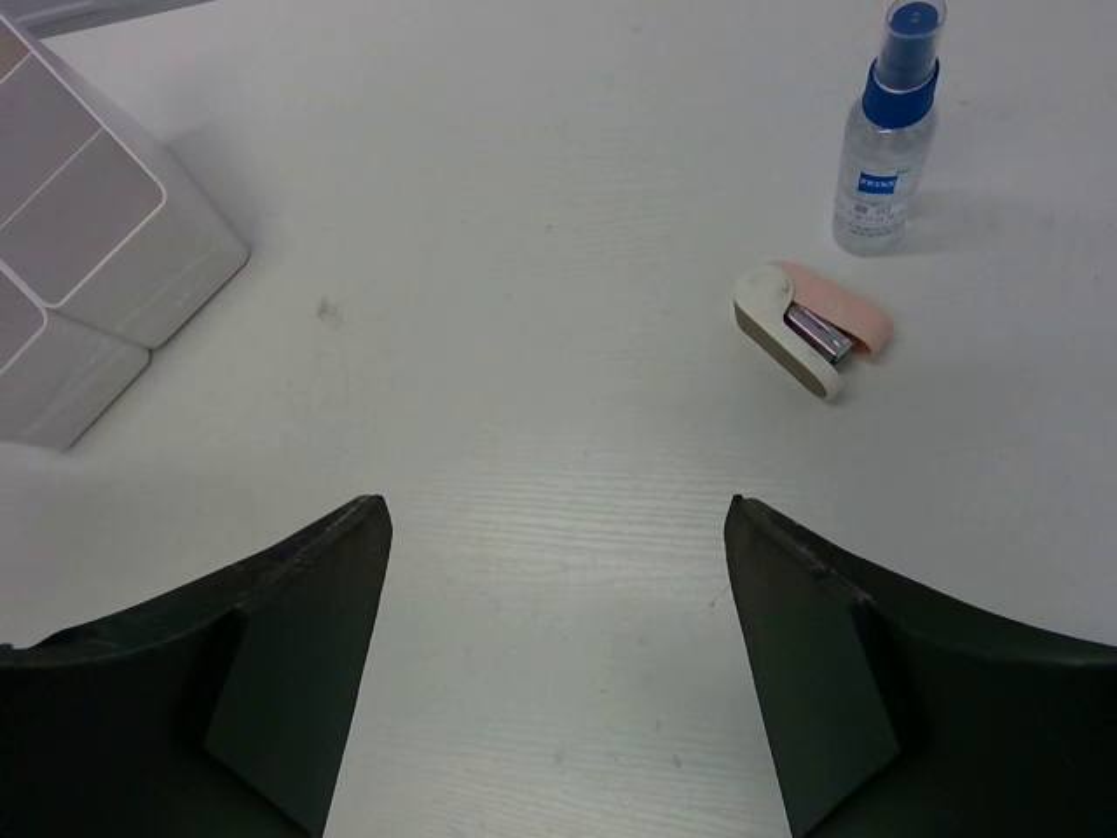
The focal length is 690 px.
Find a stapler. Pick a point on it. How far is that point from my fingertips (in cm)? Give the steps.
Where the fingertips would meet: pixel (552, 512), depth ≈ 14.9 cm
Stapler: pixel (805, 322), depth ≈ 30.2 cm
Ahead = object depth - fingertip depth = 30.2 - 14.9 = 15.3 cm
Right of the fingertips ≈ 11.1 cm
Down from the fingertips ≈ -6.2 cm
Distance = √(ahead² + right² + down²) = √(15.3² + 11.1² + (-6.2)²) = 19.9 cm
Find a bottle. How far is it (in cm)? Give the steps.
Position in the image: (890, 126)
Edges: (851, 113), (931, 137)
Size in the image = √((931 - 851)² + (137 - 113)²) = 84 px
Actual size ≈ 2.9 cm
Depth = focal length · actual size / size in the image = 690 · 2.9 / 84 = 23.8 cm
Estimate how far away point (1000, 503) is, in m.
0.280
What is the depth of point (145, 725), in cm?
6.4
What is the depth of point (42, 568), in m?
0.427
